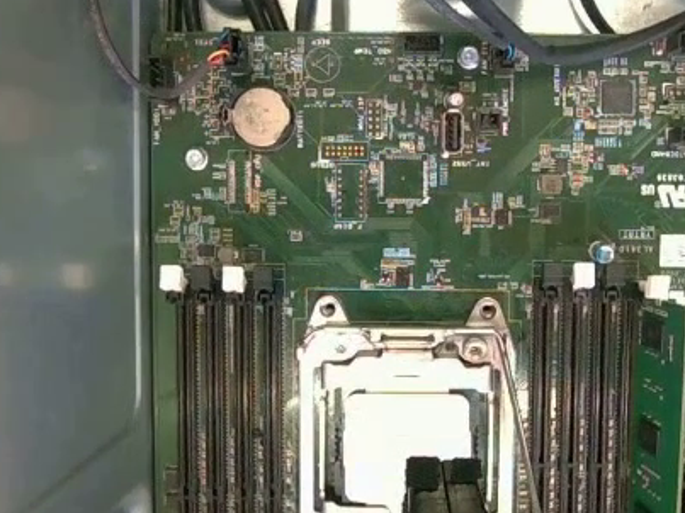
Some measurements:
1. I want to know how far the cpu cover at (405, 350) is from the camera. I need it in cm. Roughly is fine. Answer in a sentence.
Relative to the camera, the cpu cover at (405, 350) sits at a depth of 23 cm.
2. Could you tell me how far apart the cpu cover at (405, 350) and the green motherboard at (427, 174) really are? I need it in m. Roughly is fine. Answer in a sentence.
The real-world distance between the cpu cover at (405, 350) and the green motherboard at (427, 174) is approximately 0.06 m.
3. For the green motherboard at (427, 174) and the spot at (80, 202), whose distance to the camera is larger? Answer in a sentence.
Of the green motherboard at (427, 174) and the spot at (80, 202), the one farther from the camera is the green motherboard at (427, 174).
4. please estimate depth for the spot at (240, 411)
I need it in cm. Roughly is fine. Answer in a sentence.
Along the camera's viewing axis, the spot at (240, 411) is 24 cm out.
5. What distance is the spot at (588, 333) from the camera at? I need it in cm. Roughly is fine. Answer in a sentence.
In this image, the depth of the spot at (588, 333) is roughly 23 cm.
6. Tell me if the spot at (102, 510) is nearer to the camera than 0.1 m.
No
